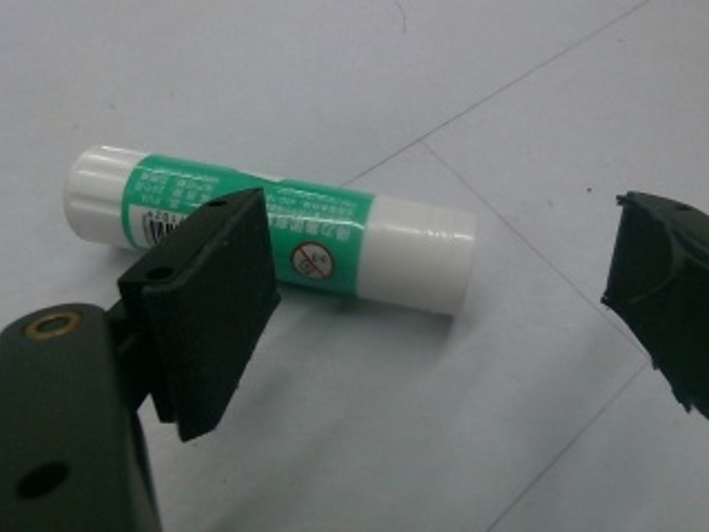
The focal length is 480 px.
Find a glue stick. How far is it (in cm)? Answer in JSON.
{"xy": [375, 249], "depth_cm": 11.2}
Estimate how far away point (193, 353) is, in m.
0.072
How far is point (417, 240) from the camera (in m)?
0.113
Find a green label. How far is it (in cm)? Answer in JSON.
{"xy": [317, 213], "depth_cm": 11.2}
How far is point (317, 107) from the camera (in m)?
0.157
